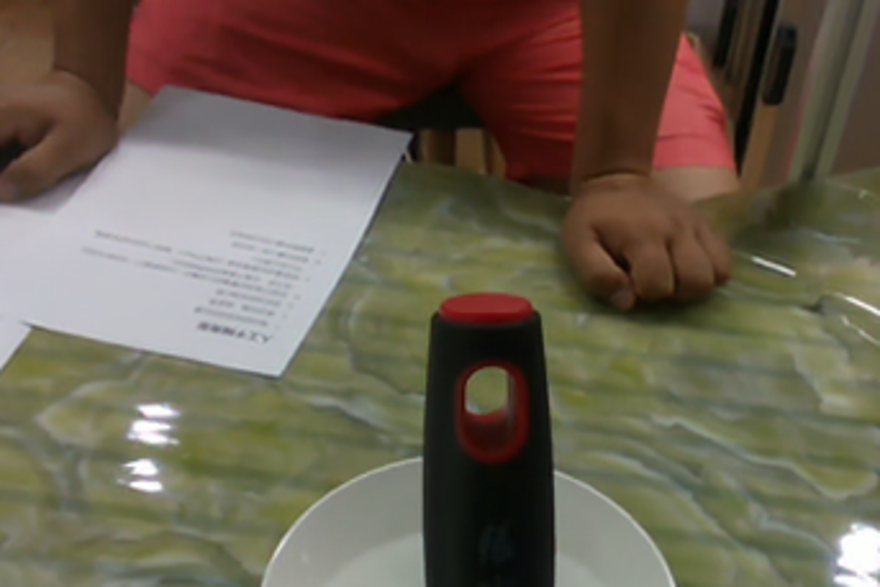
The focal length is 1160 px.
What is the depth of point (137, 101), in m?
0.968
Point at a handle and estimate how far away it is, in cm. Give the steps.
Position in the image: (488, 449)
Edge pixels: (424, 547), (552, 547)
Size in pixels = 552 - 424 = 128 px
Physical size ~ 1.9 cm
Depth = focal length * physical size / size in pixels = 1160 * 1.9 / 128 = 17.2 cm
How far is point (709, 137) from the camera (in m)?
1.096
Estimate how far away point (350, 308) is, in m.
0.783
